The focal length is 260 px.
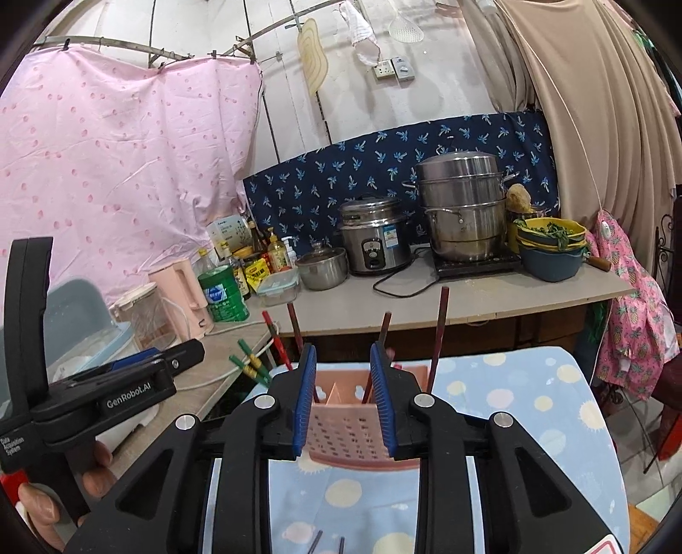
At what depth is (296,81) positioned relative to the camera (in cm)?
100.5

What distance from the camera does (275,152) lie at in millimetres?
1185

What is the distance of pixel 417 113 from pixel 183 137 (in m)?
1.010

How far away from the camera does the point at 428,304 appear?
0.657m

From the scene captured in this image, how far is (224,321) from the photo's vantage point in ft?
2.549

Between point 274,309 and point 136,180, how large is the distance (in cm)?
65.9

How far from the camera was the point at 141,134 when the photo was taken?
0.611 m

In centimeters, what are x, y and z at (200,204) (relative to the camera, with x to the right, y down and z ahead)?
(-59.6, -34.3, 95.7)

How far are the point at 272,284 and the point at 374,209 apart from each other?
1.414 ft

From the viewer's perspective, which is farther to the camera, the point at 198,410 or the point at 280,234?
the point at 280,234

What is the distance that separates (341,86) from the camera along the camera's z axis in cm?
98.2

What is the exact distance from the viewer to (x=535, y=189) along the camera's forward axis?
782 millimetres

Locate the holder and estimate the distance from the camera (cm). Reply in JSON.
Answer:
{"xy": [348, 431], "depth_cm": 28.2}

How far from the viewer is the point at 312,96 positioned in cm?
102.9

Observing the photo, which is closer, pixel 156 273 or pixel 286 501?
pixel 286 501

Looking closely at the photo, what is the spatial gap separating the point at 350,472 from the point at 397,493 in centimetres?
7.8

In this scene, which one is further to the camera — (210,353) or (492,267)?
(492,267)

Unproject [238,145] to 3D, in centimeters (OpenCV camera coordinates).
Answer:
(-49.4, -67.3, 105.9)
